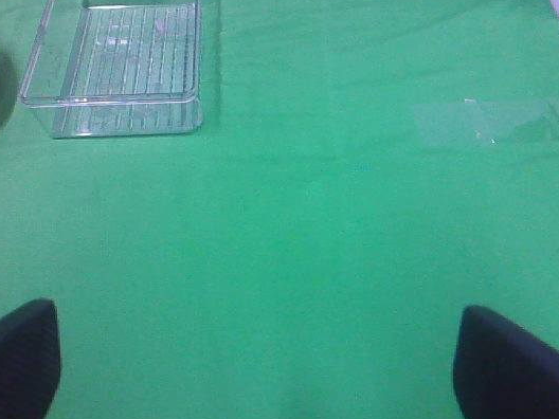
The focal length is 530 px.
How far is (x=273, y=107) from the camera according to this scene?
447mm

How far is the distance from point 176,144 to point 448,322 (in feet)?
0.793

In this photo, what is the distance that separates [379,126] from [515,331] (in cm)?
34.4

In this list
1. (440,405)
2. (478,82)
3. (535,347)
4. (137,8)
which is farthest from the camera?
(137,8)

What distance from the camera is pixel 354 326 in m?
0.342

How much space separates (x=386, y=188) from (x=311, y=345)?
0.135 metres

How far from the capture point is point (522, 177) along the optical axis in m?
0.409

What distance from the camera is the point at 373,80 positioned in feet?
1.529

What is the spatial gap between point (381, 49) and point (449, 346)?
0.278 m

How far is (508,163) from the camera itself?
16.37 inches

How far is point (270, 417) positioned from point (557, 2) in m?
0.476

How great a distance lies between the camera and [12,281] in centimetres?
35.7

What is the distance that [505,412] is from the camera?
0.104 metres

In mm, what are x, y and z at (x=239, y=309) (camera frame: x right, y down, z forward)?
(-26, 66, 348)

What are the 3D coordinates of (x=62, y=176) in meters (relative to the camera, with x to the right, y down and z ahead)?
(-0.167, -0.026, 0.406)

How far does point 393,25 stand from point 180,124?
0.230m

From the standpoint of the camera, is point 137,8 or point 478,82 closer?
point 478,82

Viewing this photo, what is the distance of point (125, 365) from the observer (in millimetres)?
328

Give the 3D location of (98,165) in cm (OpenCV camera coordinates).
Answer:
(-14.2, -3.5, 41.2)

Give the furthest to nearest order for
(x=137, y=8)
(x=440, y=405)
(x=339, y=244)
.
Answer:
(x=137, y=8) > (x=339, y=244) > (x=440, y=405)

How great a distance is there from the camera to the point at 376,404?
317 millimetres

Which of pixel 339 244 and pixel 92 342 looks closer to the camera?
pixel 92 342

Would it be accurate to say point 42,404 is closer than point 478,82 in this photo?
Yes
